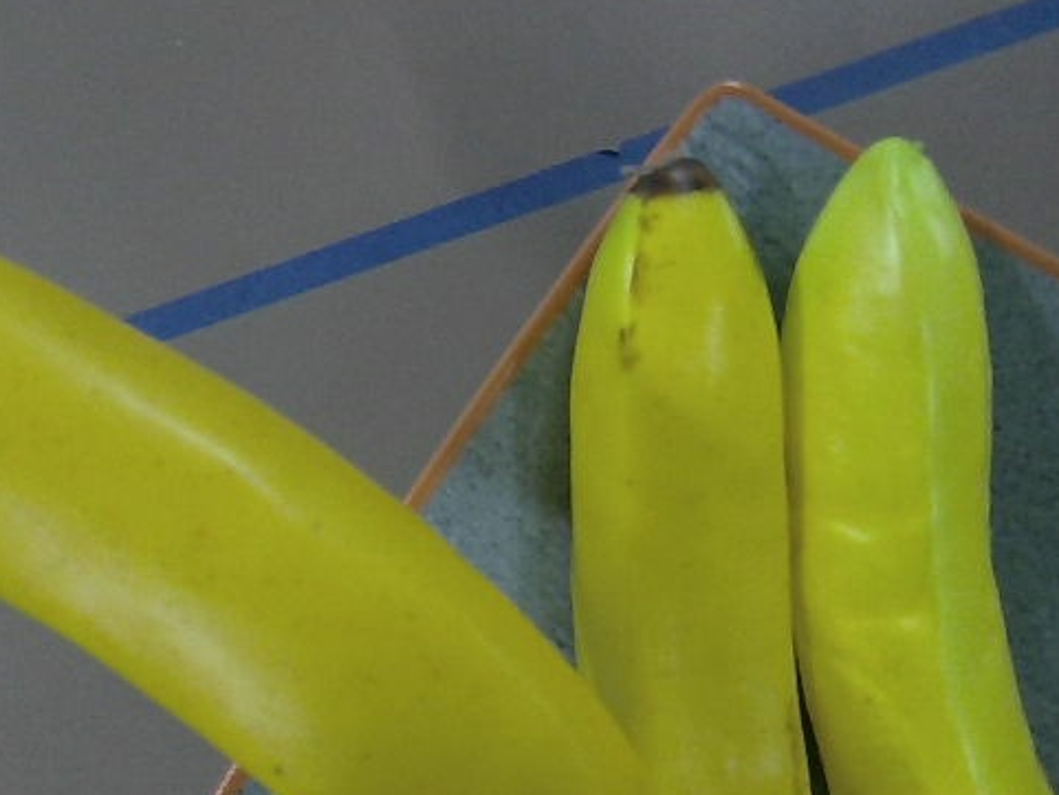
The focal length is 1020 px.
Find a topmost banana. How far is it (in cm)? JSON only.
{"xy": [681, 549], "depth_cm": 17.9}
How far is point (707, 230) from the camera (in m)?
0.178
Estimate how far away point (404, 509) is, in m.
0.119
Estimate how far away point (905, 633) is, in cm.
17.7
